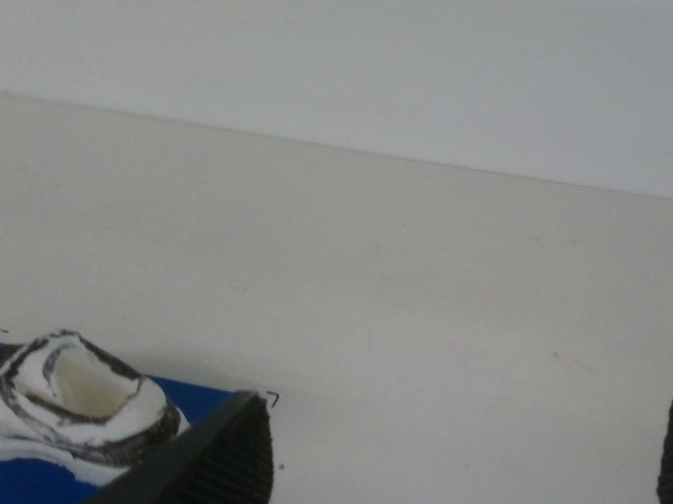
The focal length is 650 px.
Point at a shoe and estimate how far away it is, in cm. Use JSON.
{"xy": [70, 412], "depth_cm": 32.2}
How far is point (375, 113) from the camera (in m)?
0.606
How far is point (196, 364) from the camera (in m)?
0.424
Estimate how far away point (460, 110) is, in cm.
58.6
